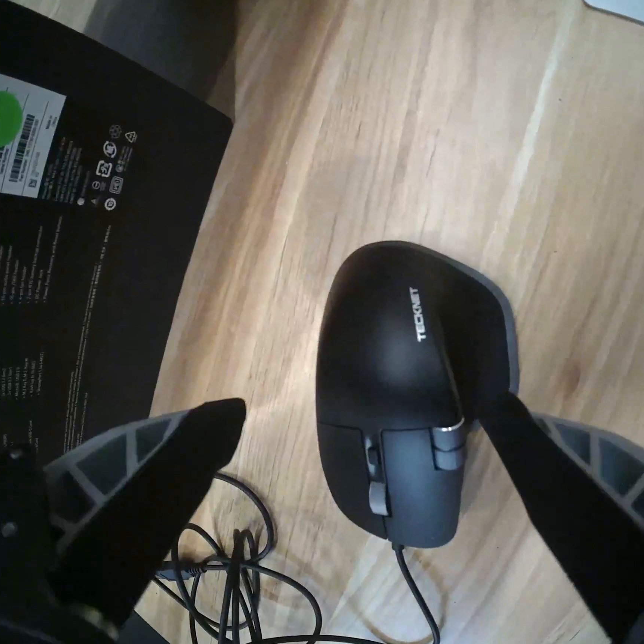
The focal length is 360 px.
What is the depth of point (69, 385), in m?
0.156
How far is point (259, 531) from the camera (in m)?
0.192
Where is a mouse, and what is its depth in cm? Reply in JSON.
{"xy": [396, 395], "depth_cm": 11.5}
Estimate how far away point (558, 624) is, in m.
0.138
